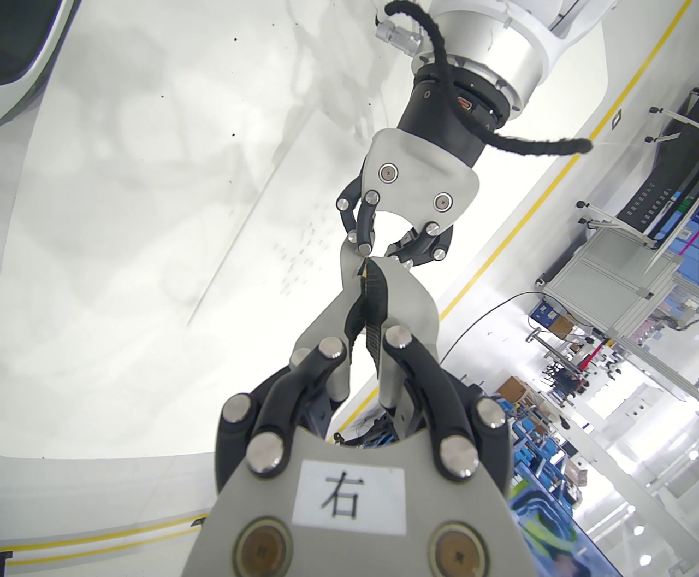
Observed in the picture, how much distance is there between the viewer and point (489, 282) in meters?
2.33

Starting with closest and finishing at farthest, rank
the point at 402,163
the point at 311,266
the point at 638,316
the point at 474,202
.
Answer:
1. the point at 402,163
2. the point at 311,266
3. the point at 474,202
4. the point at 638,316

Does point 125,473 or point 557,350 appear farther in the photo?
point 557,350

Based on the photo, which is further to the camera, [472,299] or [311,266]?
[472,299]

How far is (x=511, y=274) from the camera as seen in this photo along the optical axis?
8.095 ft

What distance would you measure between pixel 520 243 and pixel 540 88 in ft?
7.18

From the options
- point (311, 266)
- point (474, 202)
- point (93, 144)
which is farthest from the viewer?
point (474, 202)

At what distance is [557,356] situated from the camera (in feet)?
12.37

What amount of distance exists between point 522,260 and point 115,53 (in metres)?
2.85

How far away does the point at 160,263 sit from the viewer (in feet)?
0.87

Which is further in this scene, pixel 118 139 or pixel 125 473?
pixel 125 473

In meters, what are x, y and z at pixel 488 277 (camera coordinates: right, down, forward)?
(1.158, 0.021, 2.275)

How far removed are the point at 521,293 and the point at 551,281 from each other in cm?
33.6

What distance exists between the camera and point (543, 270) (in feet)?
9.08

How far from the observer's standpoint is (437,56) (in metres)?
0.12

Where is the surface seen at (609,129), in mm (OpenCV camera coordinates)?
(2015, -1157, 1949)

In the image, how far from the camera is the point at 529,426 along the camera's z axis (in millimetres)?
4482

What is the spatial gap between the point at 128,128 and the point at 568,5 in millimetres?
306

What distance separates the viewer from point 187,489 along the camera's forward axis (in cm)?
188.5

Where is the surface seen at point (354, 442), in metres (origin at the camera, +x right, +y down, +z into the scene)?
(-0.013, 1.612, 2.446)

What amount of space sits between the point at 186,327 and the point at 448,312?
2226mm

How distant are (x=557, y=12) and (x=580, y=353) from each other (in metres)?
4.87

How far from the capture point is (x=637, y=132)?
2223 mm
